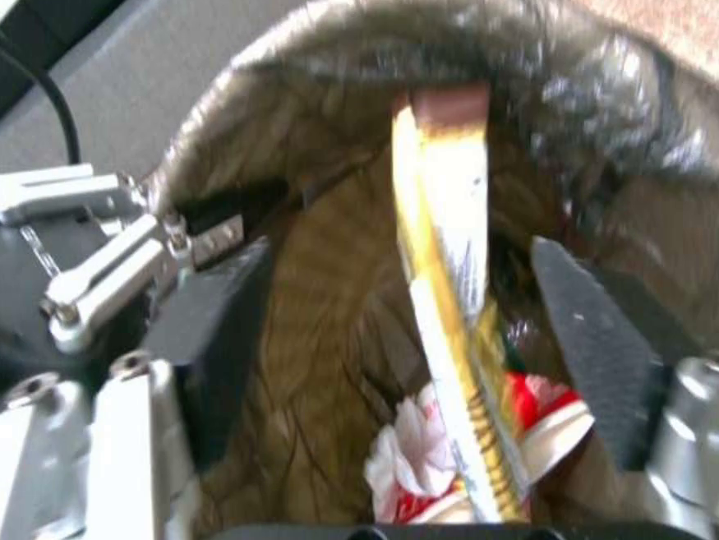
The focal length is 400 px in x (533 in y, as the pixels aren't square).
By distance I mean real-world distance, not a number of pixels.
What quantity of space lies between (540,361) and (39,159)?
2.447 ft

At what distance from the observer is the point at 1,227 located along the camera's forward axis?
0.20 metres

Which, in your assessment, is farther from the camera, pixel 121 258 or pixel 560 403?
pixel 560 403

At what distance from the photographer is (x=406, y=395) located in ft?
1.36

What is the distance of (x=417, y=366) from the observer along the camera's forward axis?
0.42m

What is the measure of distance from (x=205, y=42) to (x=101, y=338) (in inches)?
22.74

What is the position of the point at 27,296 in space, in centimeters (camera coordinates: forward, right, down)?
(18.4, -15.1, 0.9)

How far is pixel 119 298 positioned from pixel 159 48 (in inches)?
21.74

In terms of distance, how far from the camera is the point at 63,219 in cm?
21.5

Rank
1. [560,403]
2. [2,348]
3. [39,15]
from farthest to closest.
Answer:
[39,15]
[560,403]
[2,348]

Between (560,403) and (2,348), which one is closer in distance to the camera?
(2,348)

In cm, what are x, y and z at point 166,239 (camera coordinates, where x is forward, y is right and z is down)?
(19.5, -9.3, -1.1)

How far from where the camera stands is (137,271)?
0.597 feet

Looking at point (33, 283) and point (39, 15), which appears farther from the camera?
point (39, 15)

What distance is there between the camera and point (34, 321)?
178 mm

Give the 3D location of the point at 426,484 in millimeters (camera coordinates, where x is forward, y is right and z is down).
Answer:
(352, 59, 141)

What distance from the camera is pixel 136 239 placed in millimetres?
189

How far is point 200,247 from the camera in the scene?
20.4 centimetres

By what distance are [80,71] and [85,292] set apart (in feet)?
1.79

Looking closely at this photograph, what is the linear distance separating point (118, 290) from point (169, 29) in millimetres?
551

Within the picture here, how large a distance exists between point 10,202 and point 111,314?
7.5cm

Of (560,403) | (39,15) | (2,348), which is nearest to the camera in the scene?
(2,348)

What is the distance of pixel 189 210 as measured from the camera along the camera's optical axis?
204mm
